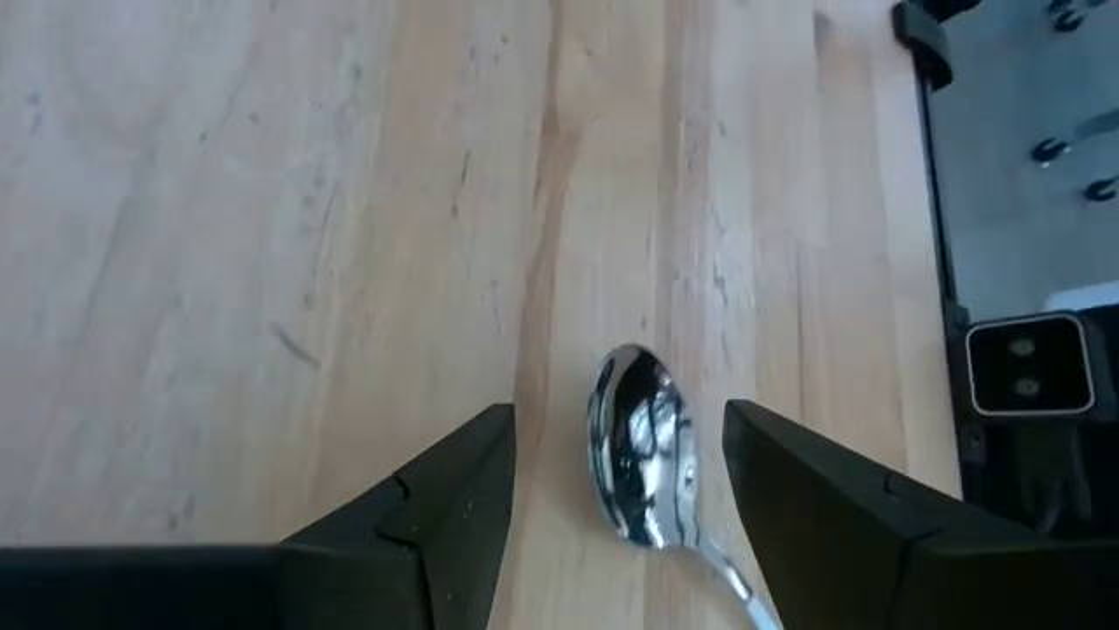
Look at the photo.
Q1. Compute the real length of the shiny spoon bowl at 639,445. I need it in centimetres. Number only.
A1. 6

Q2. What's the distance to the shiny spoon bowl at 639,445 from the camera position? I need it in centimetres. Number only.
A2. 15

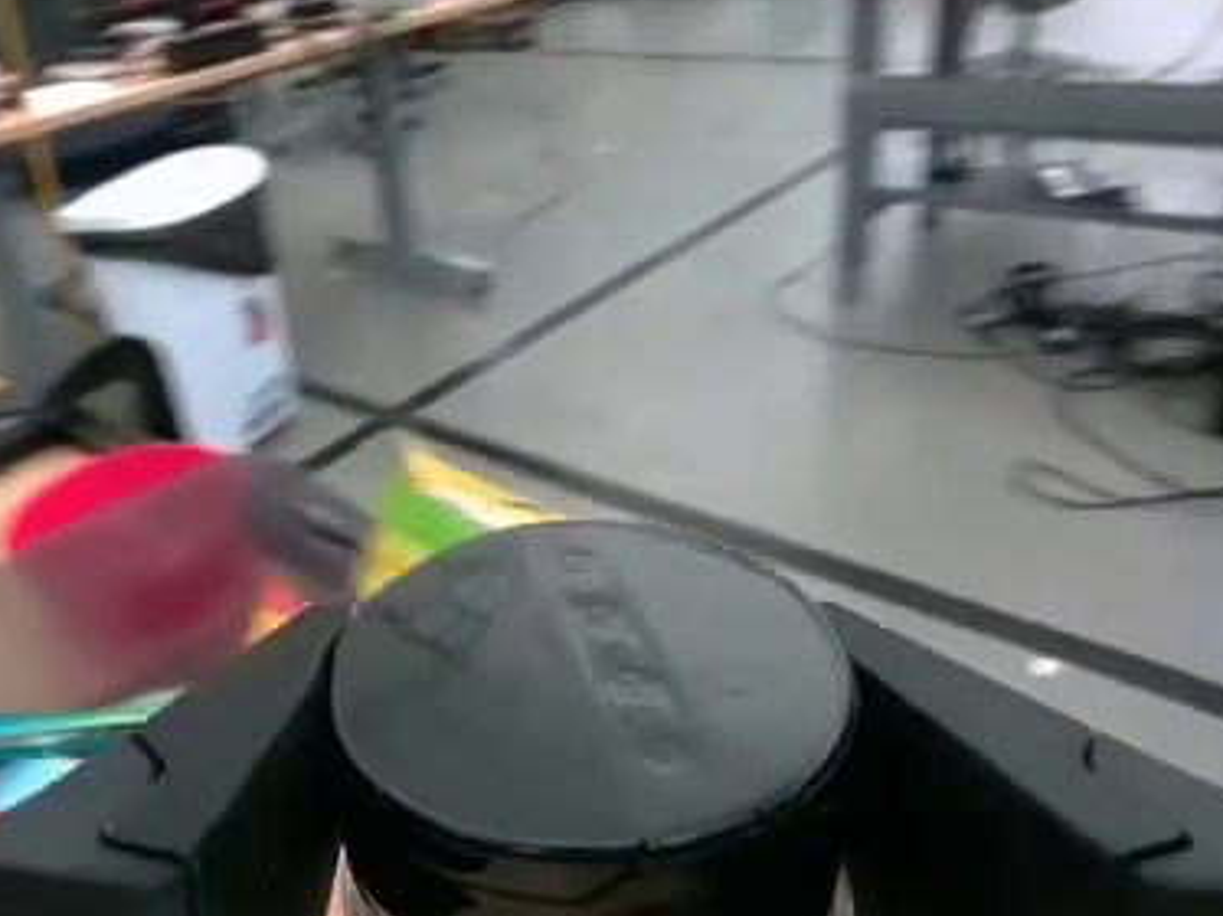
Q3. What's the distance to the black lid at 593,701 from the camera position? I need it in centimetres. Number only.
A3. 9

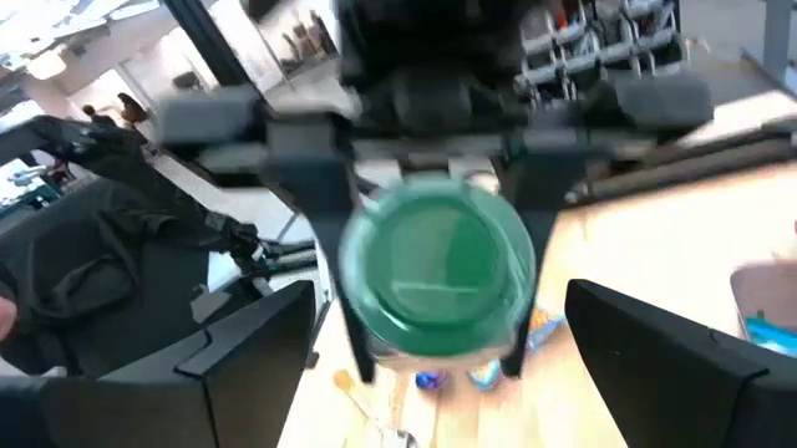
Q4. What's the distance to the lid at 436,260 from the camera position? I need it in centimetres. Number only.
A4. 10

